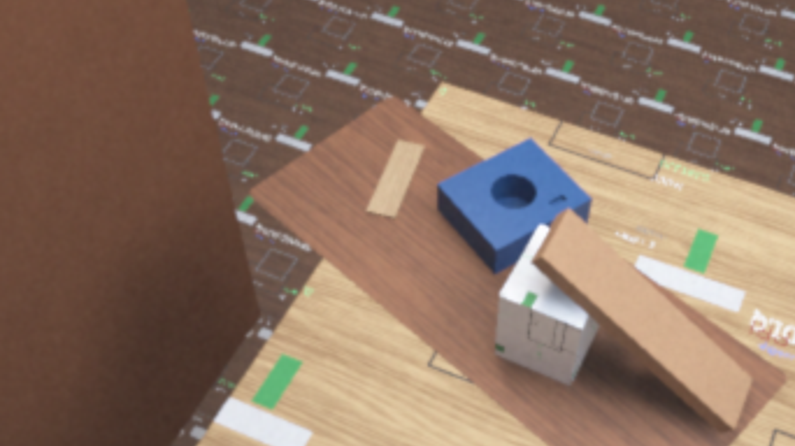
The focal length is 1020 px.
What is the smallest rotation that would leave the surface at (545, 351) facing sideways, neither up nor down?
0°
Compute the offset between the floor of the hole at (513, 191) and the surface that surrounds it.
3.5 cm
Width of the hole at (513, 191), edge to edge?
4.7 cm
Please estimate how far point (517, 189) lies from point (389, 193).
13.5 cm
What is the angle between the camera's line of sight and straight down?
40°
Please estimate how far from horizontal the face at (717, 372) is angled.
34°
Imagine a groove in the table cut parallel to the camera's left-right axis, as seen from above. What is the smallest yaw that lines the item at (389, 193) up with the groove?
72°
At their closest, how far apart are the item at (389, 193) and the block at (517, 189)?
3.8 cm
